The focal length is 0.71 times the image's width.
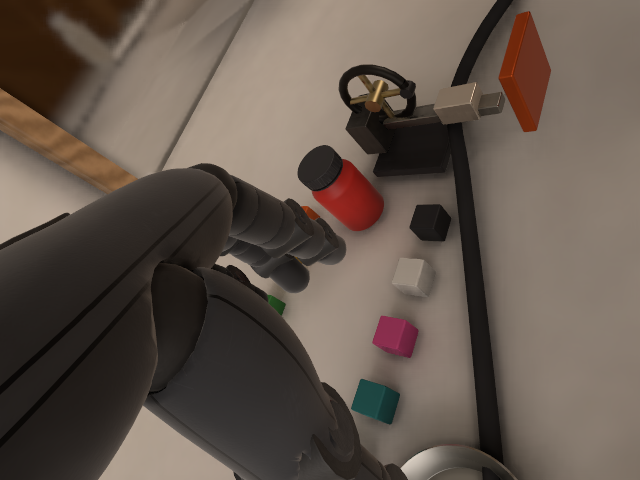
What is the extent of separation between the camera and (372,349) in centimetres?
44.8

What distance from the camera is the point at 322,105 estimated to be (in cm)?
71.3

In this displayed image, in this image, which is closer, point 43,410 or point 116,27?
point 43,410

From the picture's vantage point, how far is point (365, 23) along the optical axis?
0.754m

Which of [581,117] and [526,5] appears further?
[526,5]

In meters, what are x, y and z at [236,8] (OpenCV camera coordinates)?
(-0.201, -0.556, 1.106)

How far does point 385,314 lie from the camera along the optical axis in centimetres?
45.9

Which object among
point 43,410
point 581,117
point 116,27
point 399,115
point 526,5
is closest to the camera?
point 43,410

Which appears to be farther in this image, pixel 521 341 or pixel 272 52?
pixel 272 52

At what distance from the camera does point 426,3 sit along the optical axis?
676mm

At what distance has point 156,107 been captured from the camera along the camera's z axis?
0.968 meters

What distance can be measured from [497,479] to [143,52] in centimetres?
96.2

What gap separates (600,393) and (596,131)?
0.765 ft

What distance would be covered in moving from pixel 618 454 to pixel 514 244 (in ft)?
0.582

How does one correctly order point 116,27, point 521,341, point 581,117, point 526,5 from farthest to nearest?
point 116,27 > point 526,5 > point 581,117 > point 521,341

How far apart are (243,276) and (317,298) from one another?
0.313 metres

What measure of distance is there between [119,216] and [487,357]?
1.109ft

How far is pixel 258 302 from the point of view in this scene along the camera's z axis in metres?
0.095

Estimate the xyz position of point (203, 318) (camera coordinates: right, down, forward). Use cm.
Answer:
(-2.2, 1.5, 8.6)

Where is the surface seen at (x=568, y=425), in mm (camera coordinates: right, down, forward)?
(174, 130, 323)

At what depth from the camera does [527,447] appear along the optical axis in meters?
0.331

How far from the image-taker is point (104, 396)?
0.064 metres

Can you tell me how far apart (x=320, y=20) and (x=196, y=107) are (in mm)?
337
